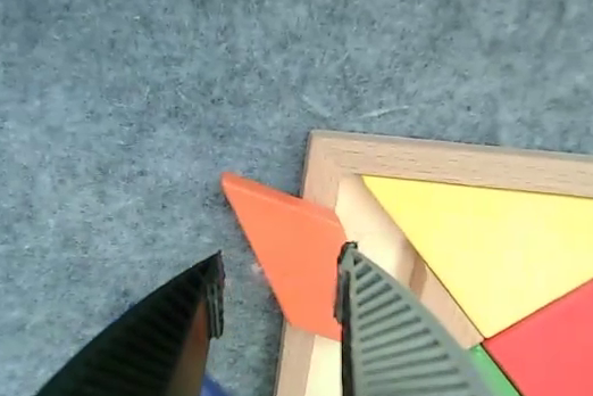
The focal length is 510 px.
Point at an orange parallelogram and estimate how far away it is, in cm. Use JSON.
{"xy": [298, 250], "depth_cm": 15.1}
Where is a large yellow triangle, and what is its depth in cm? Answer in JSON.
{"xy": [485, 247], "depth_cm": 14.9}
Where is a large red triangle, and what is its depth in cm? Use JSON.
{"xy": [565, 360], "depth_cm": 16.4}
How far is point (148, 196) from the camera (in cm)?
15.6
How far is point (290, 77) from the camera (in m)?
0.142
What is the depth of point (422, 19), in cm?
13.6
